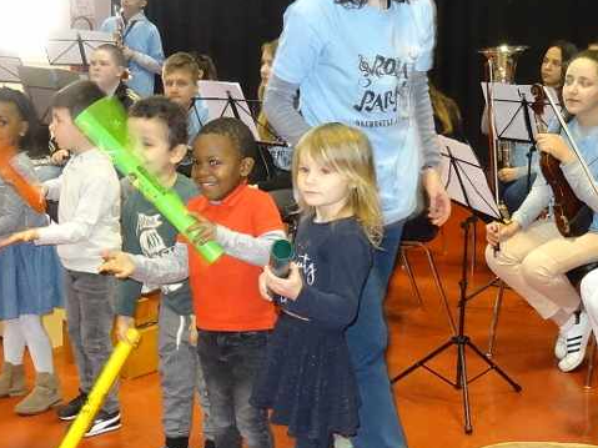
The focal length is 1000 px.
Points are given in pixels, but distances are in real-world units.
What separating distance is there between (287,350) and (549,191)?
213cm

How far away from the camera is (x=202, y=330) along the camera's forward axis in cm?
293

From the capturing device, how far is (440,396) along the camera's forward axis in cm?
419

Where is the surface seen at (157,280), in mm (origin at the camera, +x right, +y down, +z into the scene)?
(-424, 170, 3003)

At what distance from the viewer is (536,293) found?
432 cm

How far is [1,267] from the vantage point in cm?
383

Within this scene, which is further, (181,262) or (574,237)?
(574,237)

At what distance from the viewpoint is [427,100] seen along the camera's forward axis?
3.12 m

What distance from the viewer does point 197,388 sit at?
11.6 ft

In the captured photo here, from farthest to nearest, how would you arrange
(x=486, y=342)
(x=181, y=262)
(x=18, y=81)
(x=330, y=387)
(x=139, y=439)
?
1. (x=18, y=81)
2. (x=486, y=342)
3. (x=139, y=439)
4. (x=181, y=262)
5. (x=330, y=387)

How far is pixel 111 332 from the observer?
11.7ft

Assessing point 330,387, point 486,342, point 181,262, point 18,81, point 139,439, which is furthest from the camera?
point 18,81

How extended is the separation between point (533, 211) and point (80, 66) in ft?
15.4

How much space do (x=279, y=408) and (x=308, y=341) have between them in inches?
7.6

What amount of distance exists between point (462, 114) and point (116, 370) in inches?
277

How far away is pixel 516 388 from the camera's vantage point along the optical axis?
430 centimetres

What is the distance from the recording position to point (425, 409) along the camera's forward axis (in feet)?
13.2

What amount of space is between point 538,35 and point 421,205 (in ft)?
21.4

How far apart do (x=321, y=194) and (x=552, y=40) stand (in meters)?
7.07

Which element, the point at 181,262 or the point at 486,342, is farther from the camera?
the point at 486,342

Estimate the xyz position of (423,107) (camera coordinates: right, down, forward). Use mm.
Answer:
(383, -355, 3085)

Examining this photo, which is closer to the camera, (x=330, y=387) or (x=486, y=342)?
(x=330, y=387)

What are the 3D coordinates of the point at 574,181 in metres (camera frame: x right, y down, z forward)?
(1.08, -0.17, 3.93)
